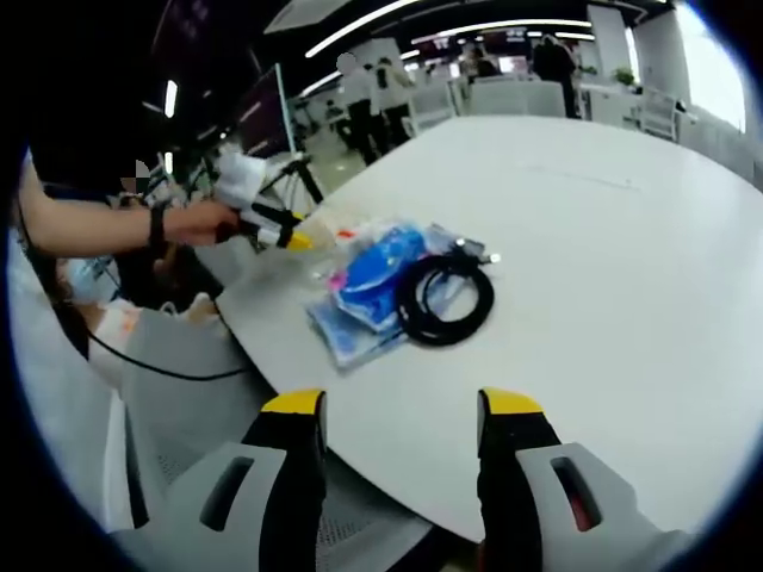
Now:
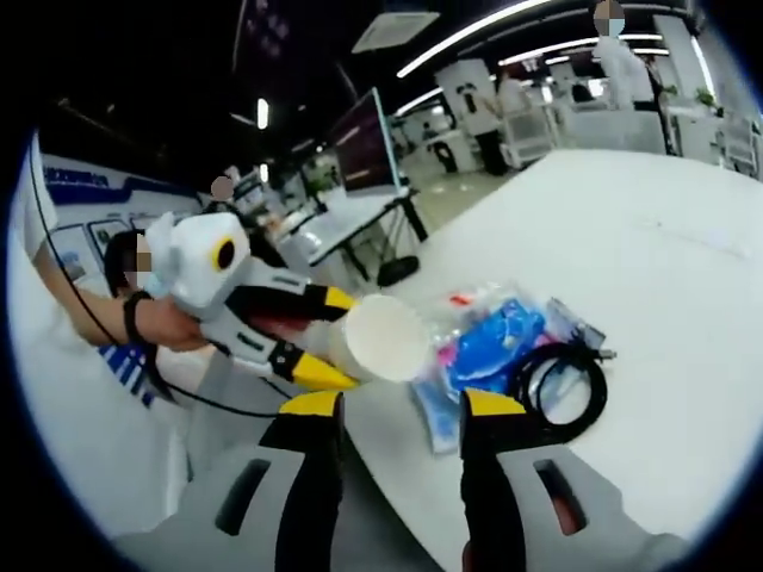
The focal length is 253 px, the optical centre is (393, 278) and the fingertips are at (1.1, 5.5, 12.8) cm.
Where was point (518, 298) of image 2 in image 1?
[399, 226]
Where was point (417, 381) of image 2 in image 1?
[313, 306]
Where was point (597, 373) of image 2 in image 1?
[483, 279]
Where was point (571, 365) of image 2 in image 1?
[455, 273]
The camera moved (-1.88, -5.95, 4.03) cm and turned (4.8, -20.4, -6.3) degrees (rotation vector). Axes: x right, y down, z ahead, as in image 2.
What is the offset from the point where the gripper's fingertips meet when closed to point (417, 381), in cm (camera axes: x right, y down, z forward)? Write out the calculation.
Same point in image 1: (313, 306)
Lens distortion: too large to triangulate
Depth by eye ≈ 26.9 cm
Right of the camera ≈ 2.8 cm
Down from the camera ≈ 11.7 cm
Offset = (right, down, depth) - fingertips = (2.8, 11.7, 26.9) - (1.1, 5.5, 12.8) = (1.7, 6.2, 14.1) cm
Between the fingers? no
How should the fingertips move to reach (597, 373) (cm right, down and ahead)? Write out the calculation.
Same point in image 1: (483, 279)
Lens distortion: too large to triangulate
Depth by eye ≈ 17.2 cm
Right of the camera ≈ 19.8 cm
Down from the camera ≈ 9.2 cm
Offset = (right, down, depth) - fingertips = (19.8, 9.2, 17.2) - (1.1, 5.5, 12.8) = (18.7, 3.7, 4.4) cm
Between the fingers? no
